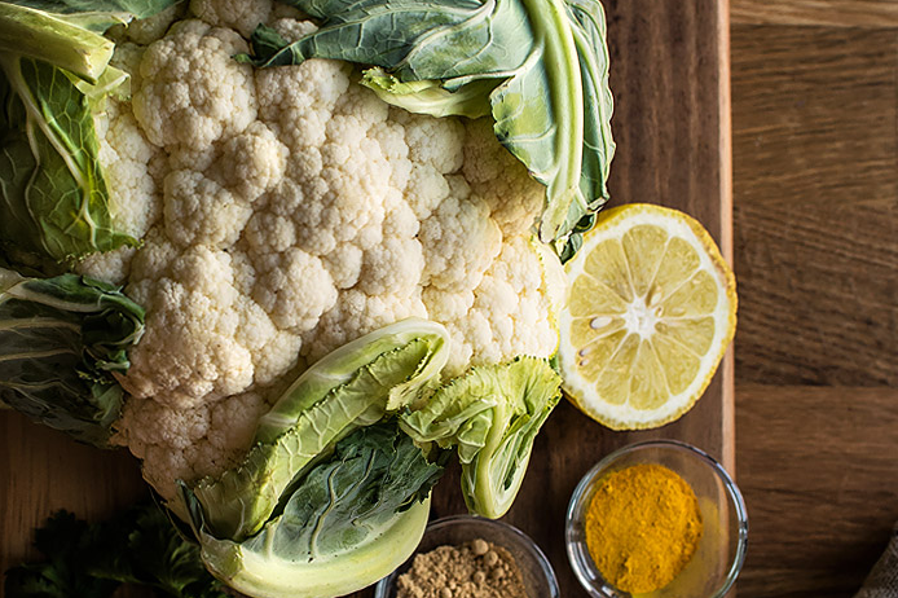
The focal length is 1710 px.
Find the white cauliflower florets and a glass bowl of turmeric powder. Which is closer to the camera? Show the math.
White cauliflower florets: at (293, 228), depth ≈ 44.3 cm
Glass bowl of turmeric powder: at (656, 531), depth ≈ 53.9 cm
Compare the depths: 44.3 < 53.9
Answer: white cauliflower florets
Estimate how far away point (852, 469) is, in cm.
56.2
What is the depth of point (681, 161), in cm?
54.5
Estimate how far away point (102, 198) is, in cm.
43.4
